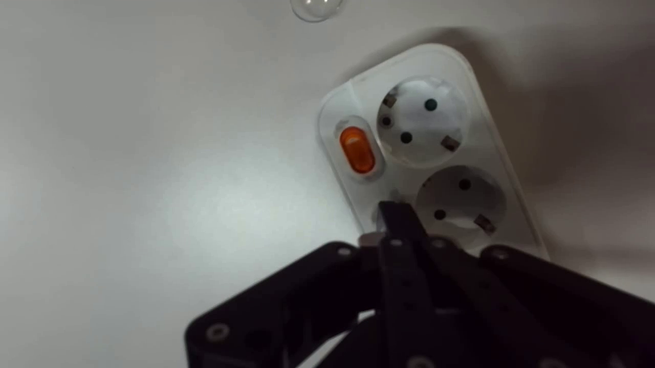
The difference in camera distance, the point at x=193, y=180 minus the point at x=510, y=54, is 3.7 centimetres.
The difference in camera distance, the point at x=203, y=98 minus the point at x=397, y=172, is 4.4 centimetres.
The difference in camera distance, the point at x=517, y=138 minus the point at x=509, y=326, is 11.8 centimetres.
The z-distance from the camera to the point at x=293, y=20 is 19.9 centimetres.
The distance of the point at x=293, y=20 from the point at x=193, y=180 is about 10.9 centimetres.
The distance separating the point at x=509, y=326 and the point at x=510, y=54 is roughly 15.6 centimetres.
